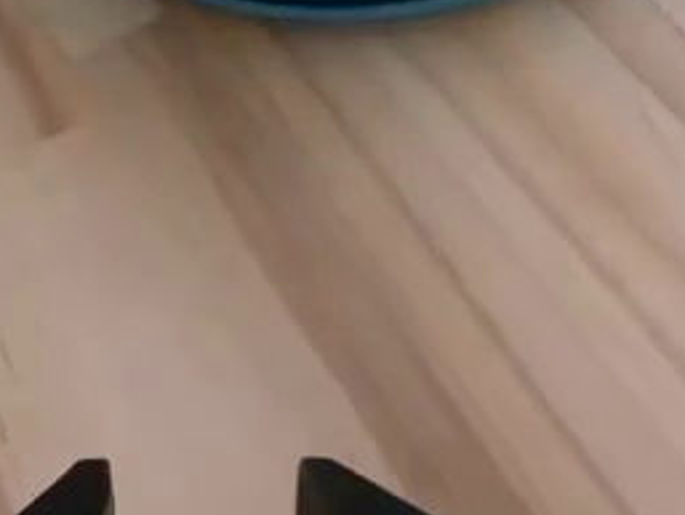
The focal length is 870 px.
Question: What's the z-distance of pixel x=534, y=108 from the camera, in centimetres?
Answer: It's 32.5 centimetres away.

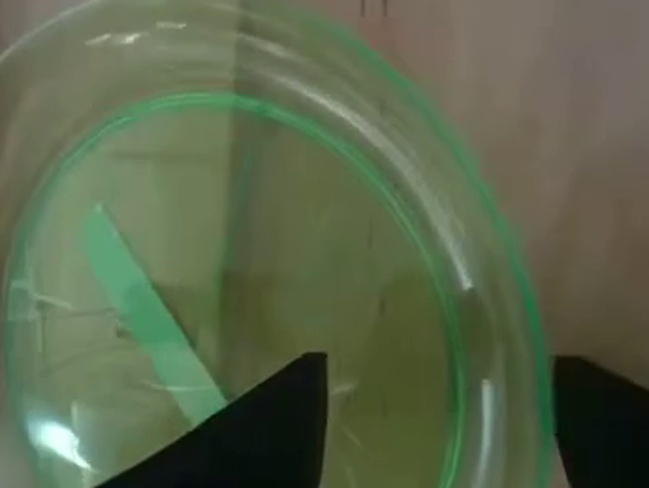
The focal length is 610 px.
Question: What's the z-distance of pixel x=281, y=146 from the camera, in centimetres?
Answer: It's 12.4 centimetres away.

